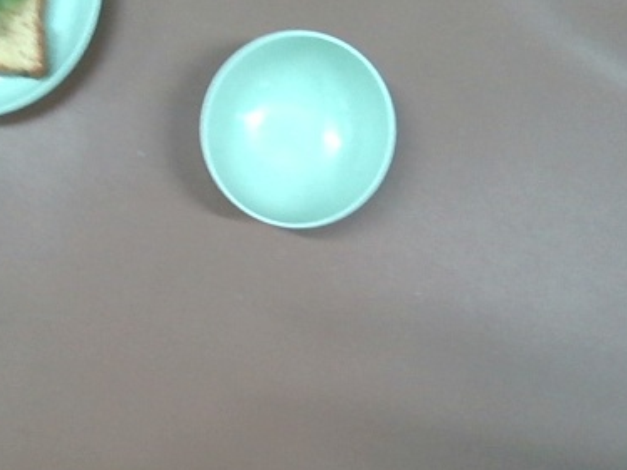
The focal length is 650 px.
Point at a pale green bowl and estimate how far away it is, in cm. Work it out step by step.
Pixel: (296, 124)
Opposite edges: (298, 30), (298, 226)
Apparent size = 226 − 30 = 196 px
Real size ≈ 13.5 cm
Distance from the camera = focal length × real size ÷ apparent size = 650 × 13.5 ÷ 196 = 44.8 cm
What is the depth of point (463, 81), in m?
0.501
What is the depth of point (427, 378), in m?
0.533
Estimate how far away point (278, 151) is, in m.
0.499
